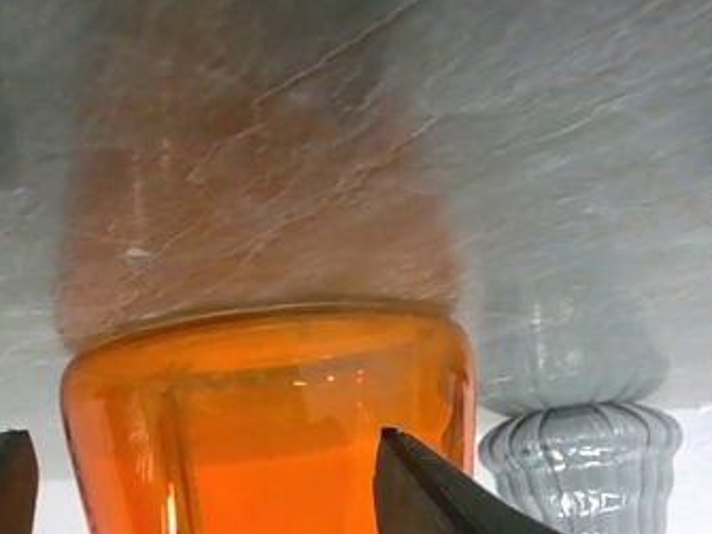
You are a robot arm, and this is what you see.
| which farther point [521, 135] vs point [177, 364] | Point [177, 364] |
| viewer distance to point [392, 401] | 167 millimetres |
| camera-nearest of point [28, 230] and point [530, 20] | Point [530, 20] |
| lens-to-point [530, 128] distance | 93 millimetres |
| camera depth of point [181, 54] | 68 millimetres |
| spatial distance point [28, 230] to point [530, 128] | 55 millimetres |
